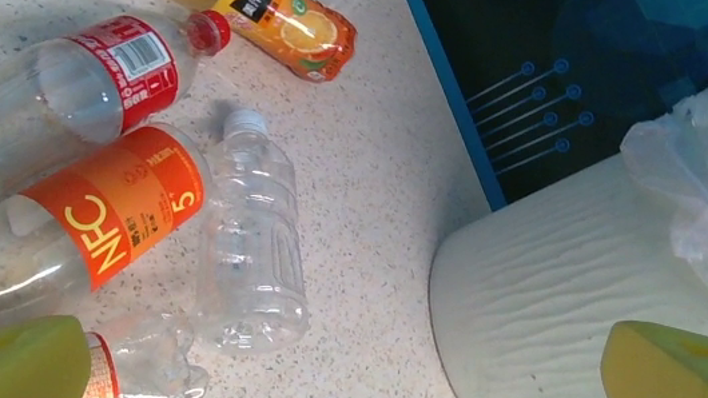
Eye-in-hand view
If this image were projected onto a see-through screen, is the NFC bottle @ <90, 221> on the left or right for viewers on the projector's side?
left
To centre the NFC bottle @ <90, 221> in the next shot, should the wrist yaw right or left?
left
Would a camera move just long enough to touch the NFC bottle @ <90, 221> be too short to touch the orange juice bottle @ <259, 7>?
yes
To bring the red-labelled bottle @ <76, 83> into the middle of the view after focusing on the unlabelled bottle @ <254, 237>, should I tell the operator to pan left or right?
left
If the camera may only move in a straight line, which of the red-labelled bottle @ <76, 83> or the orange juice bottle @ <259, 7> is the longer trip to bump?
the orange juice bottle
